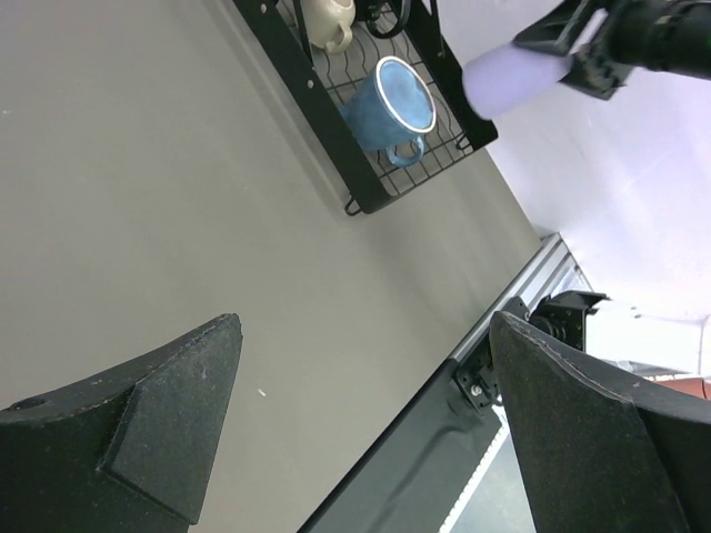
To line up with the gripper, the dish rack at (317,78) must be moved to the right in this image.
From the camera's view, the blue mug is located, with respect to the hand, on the right.
